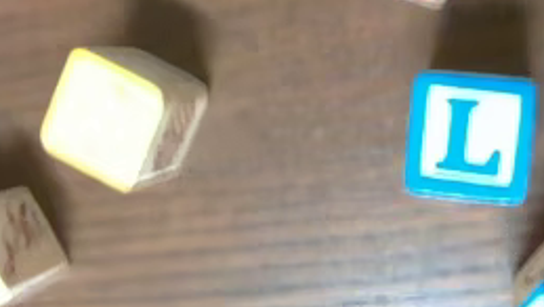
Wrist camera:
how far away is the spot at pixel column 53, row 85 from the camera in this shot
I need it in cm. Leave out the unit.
23.6

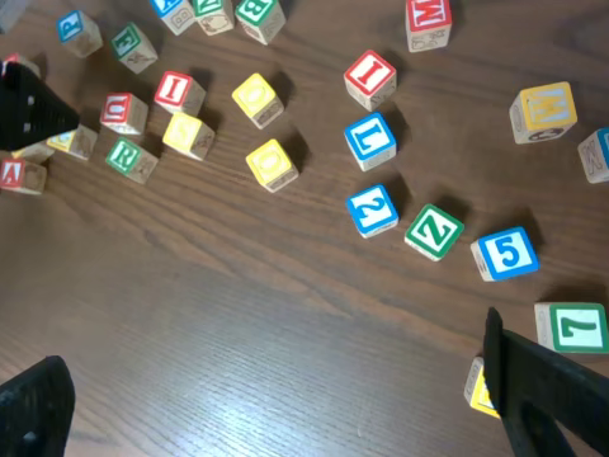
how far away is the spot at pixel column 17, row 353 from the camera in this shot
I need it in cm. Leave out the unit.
39.6

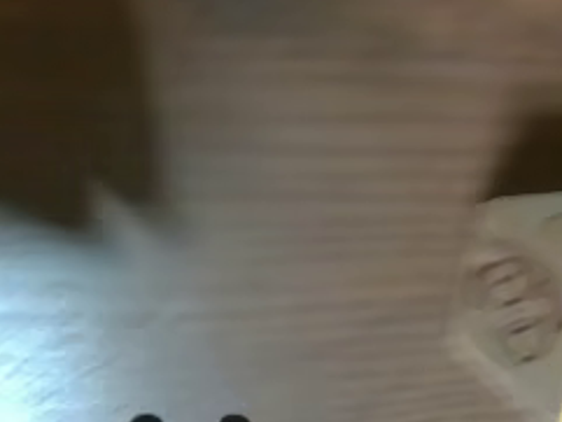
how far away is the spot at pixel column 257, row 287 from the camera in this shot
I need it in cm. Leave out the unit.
12.9

